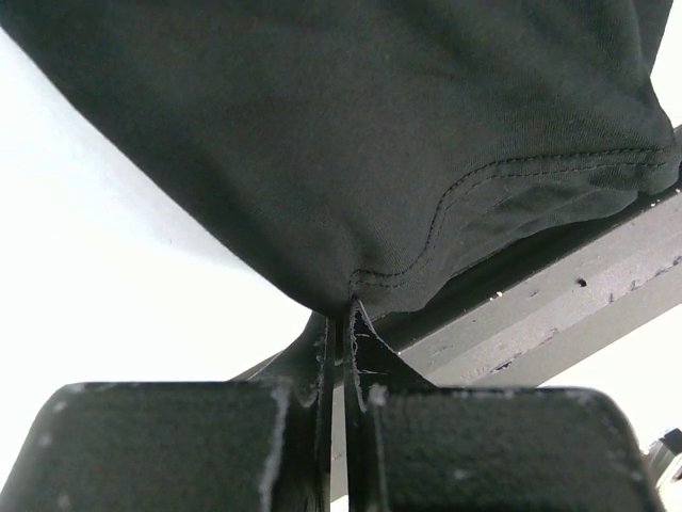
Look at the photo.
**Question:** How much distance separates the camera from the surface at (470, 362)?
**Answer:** approximately 227 mm

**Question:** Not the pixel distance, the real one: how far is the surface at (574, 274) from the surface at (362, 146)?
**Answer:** approximately 150 mm

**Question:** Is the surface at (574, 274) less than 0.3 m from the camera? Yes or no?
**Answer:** yes

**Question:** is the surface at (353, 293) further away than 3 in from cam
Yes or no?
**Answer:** yes

